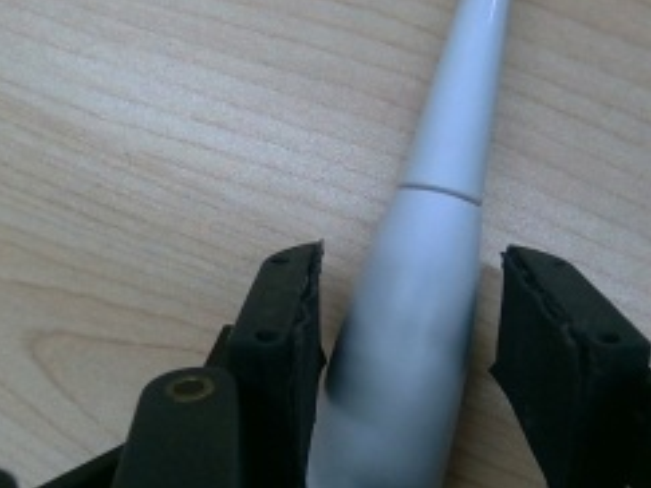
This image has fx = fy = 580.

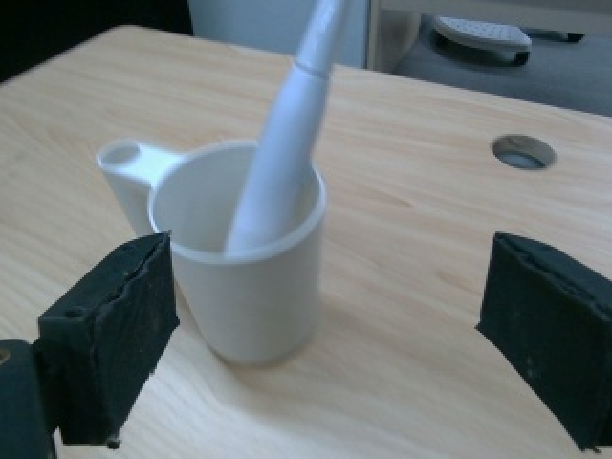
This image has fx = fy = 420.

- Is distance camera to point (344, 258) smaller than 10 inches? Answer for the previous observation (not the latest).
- yes
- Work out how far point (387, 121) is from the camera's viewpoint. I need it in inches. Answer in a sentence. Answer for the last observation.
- The depth of point (387, 121) is 15.3 inches.
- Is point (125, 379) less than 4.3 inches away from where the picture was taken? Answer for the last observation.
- yes
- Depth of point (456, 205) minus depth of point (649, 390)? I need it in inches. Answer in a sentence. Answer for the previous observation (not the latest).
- How much farther point (456, 205) is than point (649, 390) from the camera: 1.0 inches.
